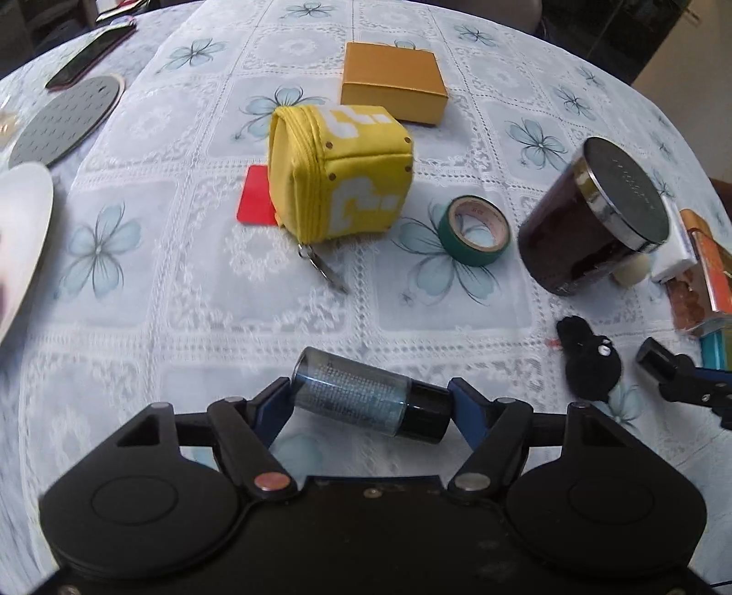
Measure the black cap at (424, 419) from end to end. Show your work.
True size ≈ 2.5 cm
Opposite edges: (419, 439), (435, 385)
Size in the image = √((435 − 419)² + (439 − 385)²) = 56 px
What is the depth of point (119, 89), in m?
0.240
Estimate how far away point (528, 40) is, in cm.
43.7
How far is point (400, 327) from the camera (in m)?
0.200
